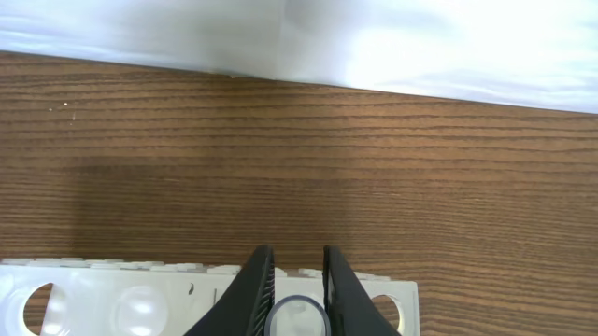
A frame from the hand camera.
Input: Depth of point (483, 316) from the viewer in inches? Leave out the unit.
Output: 8.3
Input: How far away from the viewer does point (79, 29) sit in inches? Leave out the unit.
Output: 8.1
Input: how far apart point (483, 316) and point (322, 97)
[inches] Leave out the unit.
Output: 7.8
